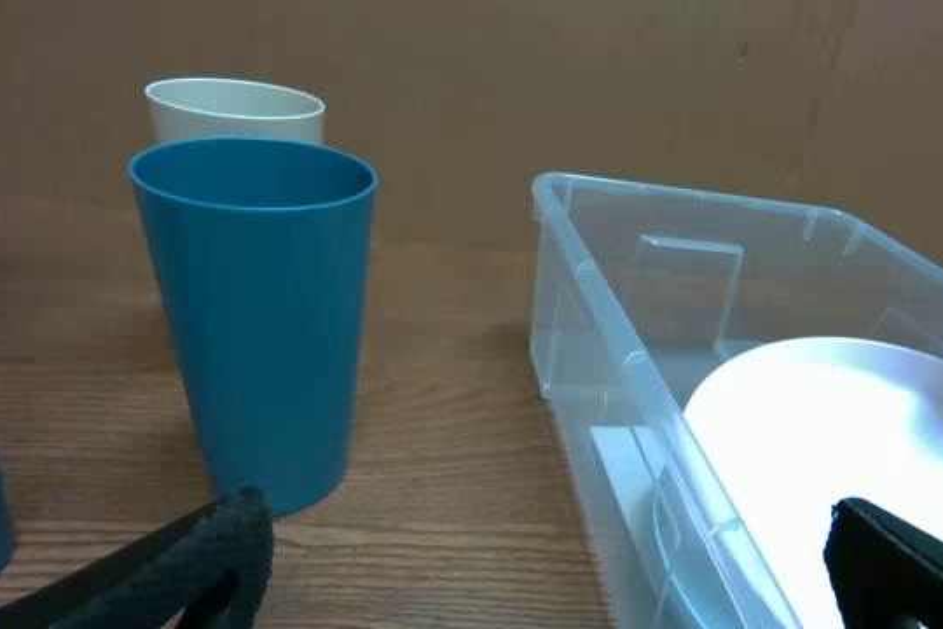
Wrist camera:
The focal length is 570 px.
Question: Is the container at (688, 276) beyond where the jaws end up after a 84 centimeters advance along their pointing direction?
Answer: No.

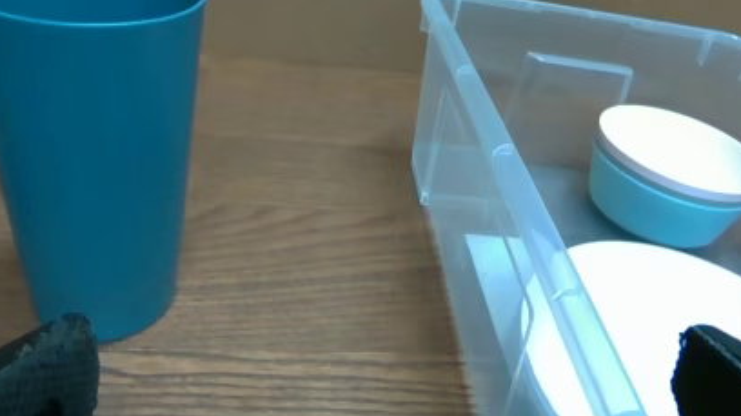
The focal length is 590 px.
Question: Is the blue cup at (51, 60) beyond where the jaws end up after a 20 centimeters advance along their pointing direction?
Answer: No.

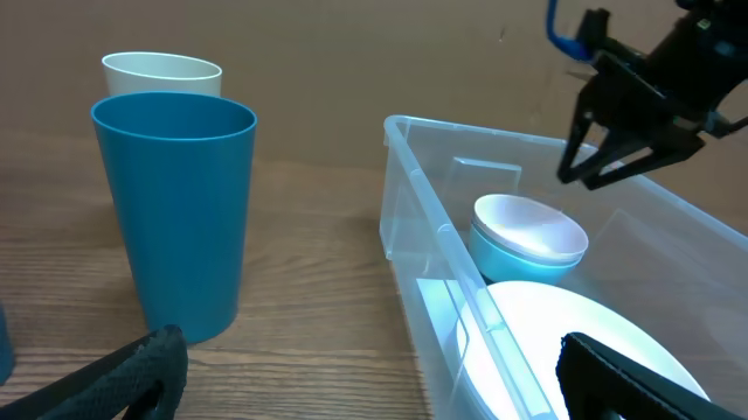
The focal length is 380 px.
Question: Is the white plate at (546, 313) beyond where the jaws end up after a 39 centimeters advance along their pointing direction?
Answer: No.

